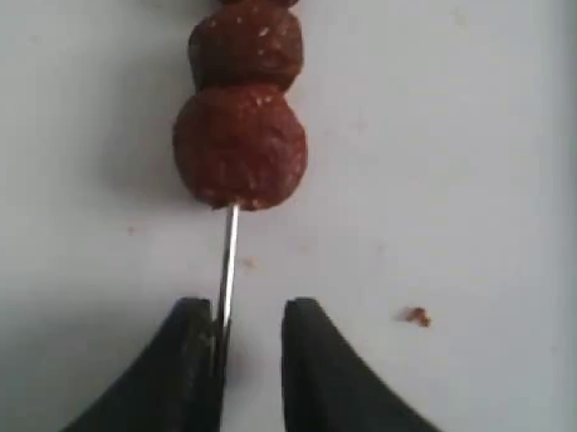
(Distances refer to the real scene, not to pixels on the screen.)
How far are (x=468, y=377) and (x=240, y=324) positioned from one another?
5.0cm

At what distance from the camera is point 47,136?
0.150 m

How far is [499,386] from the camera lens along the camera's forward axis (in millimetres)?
137

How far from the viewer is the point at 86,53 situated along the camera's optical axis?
5.97 inches

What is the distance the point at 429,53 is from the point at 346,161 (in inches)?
1.30

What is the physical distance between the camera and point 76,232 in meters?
0.147

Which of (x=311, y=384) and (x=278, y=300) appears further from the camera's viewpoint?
(x=278, y=300)

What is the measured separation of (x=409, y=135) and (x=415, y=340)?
4.6cm

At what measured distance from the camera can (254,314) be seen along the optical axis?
0.142 meters

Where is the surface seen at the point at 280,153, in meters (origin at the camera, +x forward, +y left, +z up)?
(0.118, 0.001, 0.012)

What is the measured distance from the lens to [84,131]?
150mm

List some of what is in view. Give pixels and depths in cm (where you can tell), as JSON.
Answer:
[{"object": "white tray", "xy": [499, 146], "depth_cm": 14.5}, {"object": "metal skewer", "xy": [229, 253]}]

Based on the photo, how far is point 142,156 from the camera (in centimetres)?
14.8

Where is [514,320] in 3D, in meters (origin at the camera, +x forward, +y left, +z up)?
(0.139, -0.048, -0.022)

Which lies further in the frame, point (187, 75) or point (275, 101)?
point (187, 75)

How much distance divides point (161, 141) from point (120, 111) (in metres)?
0.013

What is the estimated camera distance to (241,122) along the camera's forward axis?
0.117m

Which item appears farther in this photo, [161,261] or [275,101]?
[161,261]
